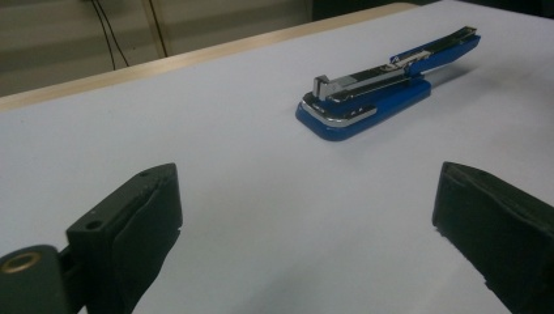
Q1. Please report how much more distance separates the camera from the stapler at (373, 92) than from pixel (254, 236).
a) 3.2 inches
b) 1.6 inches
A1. a)

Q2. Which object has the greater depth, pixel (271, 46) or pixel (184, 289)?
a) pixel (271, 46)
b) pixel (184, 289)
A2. a)

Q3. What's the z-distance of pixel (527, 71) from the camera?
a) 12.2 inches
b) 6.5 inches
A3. a)

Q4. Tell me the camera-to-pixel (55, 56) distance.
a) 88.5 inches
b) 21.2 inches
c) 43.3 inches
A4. c)

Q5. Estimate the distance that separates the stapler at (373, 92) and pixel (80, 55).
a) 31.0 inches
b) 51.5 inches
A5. b)

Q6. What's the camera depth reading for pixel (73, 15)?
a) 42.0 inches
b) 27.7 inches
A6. a)

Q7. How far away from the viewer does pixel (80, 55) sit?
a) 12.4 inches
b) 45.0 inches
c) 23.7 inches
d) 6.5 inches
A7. b)

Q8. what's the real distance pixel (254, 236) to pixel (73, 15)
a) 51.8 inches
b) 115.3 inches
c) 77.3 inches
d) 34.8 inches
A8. a)

